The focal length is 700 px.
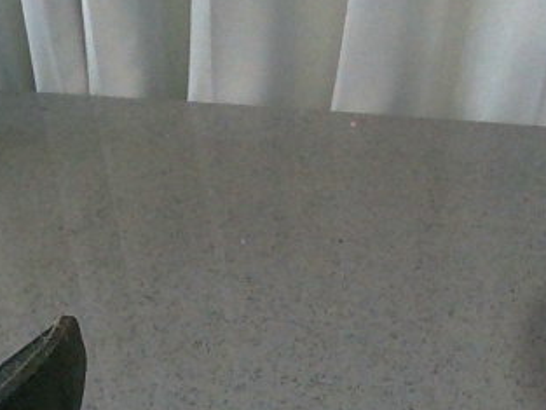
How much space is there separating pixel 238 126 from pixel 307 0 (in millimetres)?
143

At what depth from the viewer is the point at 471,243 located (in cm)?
52.8

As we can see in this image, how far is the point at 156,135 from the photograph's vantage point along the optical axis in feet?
2.287

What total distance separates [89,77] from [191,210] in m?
0.268

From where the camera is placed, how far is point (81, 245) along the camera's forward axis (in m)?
0.537

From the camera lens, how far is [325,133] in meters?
0.696

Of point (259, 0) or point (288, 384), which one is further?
point (259, 0)

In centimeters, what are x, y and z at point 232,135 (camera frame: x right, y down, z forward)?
(-3.9, -6.9, 69.5)

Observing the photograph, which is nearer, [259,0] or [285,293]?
[285,293]

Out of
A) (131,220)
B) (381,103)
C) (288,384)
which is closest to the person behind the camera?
(288,384)

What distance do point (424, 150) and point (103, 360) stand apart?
0.367 metres

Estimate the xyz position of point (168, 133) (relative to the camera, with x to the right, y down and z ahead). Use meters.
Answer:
(-0.104, -0.072, 0.701)

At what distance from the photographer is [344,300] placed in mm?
475

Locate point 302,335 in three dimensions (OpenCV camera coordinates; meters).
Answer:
(0.019, 0.084, 0.445)

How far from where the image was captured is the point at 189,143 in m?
0.681

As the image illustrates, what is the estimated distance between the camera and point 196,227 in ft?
1.819

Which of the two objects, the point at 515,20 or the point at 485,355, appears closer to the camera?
the point at 485,355

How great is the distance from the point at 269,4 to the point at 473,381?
42.1cm

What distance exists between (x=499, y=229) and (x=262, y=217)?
18.8 cm

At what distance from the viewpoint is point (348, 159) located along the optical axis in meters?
0.647

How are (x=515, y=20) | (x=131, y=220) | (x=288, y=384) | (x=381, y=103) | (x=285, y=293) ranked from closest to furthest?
(x=288, y=384) → (x=285, y=293) → (x=131, y=220) → (x=515, y=20) → (x=381, y=103)

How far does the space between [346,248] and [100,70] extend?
369 millimetres

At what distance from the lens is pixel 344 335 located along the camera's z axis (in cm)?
44.4
